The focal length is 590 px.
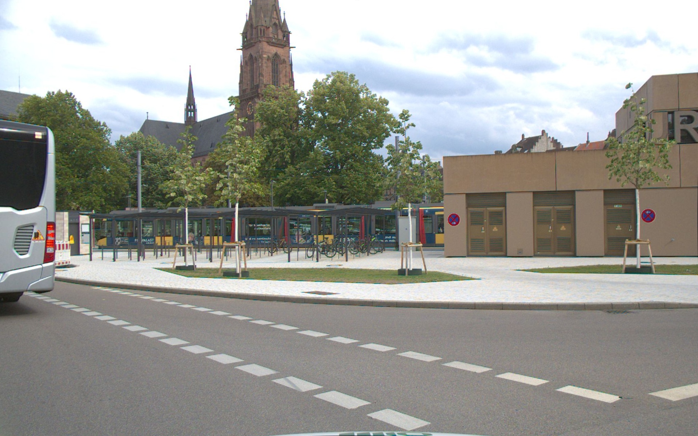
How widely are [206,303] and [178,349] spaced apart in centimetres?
486

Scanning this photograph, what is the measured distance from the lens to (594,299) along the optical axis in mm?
11389

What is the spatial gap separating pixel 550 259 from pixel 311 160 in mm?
49990

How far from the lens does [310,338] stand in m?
7.87

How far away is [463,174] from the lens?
27.5m

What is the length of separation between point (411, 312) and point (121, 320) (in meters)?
4.92

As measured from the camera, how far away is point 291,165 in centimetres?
7769

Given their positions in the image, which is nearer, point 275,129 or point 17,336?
point 17,336

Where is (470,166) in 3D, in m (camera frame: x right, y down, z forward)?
(5.44, -2.15, 27.45)

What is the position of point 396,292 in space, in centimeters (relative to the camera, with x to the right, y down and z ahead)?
(93, 167, 1322)

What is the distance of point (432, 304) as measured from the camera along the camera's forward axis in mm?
11422

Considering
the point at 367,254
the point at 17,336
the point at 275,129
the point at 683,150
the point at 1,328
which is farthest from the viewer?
the point at 275,129

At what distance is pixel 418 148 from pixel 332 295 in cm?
980

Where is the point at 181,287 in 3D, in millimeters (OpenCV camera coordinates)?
(-4273, 1721, 14464)

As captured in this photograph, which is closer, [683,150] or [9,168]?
[9,168]

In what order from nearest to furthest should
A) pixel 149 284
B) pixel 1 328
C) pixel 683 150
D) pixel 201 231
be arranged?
pixel 1 328 → pixel 149 284 → pixel 683 150 → pixel 201 231

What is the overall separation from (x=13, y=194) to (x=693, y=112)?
84.1ft

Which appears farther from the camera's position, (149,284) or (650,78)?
(650,78)

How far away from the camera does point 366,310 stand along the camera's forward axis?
10.9m

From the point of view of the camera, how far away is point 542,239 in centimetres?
2695

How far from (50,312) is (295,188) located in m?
63.9

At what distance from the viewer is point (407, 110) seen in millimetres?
21265

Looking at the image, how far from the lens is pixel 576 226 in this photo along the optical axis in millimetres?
26462
